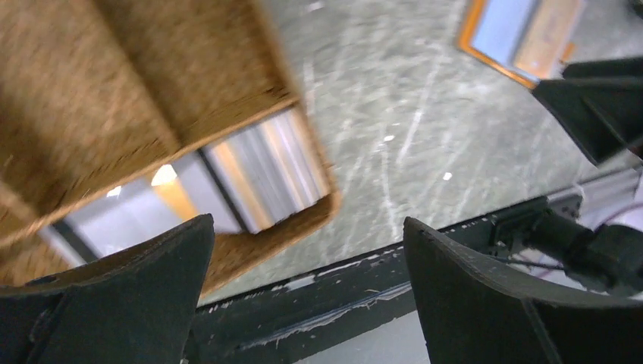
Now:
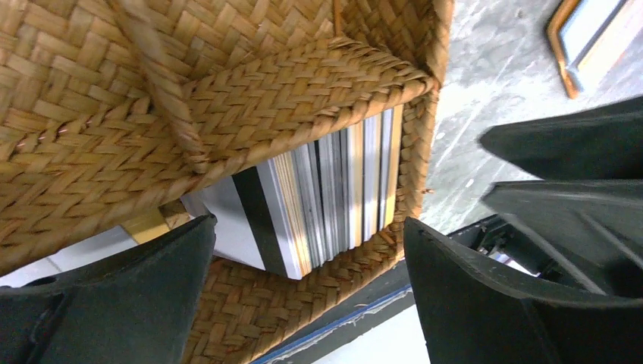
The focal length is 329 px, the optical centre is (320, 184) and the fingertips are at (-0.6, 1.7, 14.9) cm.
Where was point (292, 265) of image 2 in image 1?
[250, 222]
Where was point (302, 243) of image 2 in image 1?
[258, 207]
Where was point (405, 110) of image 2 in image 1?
[295, 117]
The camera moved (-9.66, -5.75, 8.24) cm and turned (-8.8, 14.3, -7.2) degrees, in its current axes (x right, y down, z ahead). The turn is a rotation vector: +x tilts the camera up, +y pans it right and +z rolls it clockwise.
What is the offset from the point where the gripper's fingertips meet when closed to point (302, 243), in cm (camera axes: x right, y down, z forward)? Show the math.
Match in image 1: (258, 207)
Lens distortion: small
Corrected for the turn = (258, 207) rotated by (8.8, -14.3, 7.2) degrees = (167, 142)
Shift in x = 167 - 302 = -135 px
Pixels from centre = 167 - 320 = -153 px
Depth = (focal length * move right - pixels from centre * move ahead) / shift = (329 * (-9.66) - (-153) * 8.24) / (-135) = (-3178.14 - (-1260.72)) / (-135) = -1917.42 / (-135) = 14.2 cm
Right of the camera = (x - centre x) * depth / focal length = (302 - 320) * 14.2 / 329 = -0.8 cm
Down from the camera = (y - centre y) * depth / focal length = (243 - 184) * 14.2 / 329 = 2.5 cm
From the fingertips = (right, down, depth) - fingertips = (-0.8, 2.5, 14.2) - (-0.6, 1.7, 14.9) = (-0.2, 0.8, -0.7) cm
Would closing now pinch that exact spot? yes
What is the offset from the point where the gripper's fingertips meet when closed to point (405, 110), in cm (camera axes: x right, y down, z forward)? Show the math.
Match in image 1: (295, 117)
Lens distortion: small
Corrected for the turn = (295, 117) rotated by (8.8, -14.3, 7.2) degrees = (219, 49)
Shift in x = 219 - 405 = -186 px
Pixels from centre = 219 - 320 = -101 px
Depth = (focal length * move right - pixels from centre * move ahead) / shift = (329 * (-9.66) - (-101) * 8.24) / (-186) = (-3178.14 - (-832.24)) / (-186) = -2345.9 / (-186) = 12.6 cm
Right of the camera = (x - centre x) * depth / focal length = (405 - 320) * 12.6 / 329 = 3.3 cm
Down from the camera = (y - centre y) * depth / focal length = (110 - 184) * 12.6 / 329 = -2.8 cm
From the fingertips = (right, down, depth) - fingertips = (3.3, -2.8, 12.6) - (-0.6, 1.7, 14.9) = (3.9, -4.5, -2.3) cm
Would closing now pinch that exact spot? no
